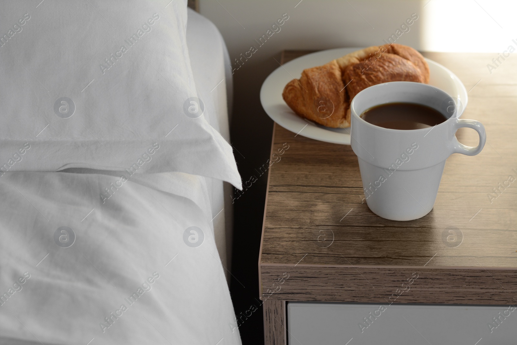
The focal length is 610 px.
Operator: Which is the closer of the two, the croissant at pixel (350, 80) or the white mug at pixel (406, 151)?
Robot: the white mug
Operator: How far into the scene is the mug handle at pixel (465, 147), counting from the camera?
Robot: 18.4 inches
Operator: At what distance from the camera does point (109, 112) appear?
Robot: 18.1 inches
Operator: Give the depth of point (325, 102) relative to the camera.
Robot: 22.1 inches
Operator: Estimate, in the real 3D scene, the distance from the white mug at pixel (406, 151) to the mug handle at pixel (465, 147).
Robot: 2.2 inches
Operator: Please give distance of point (42, 63) from the croissant at pixel (350, 80).
Robot: 10.5 inches
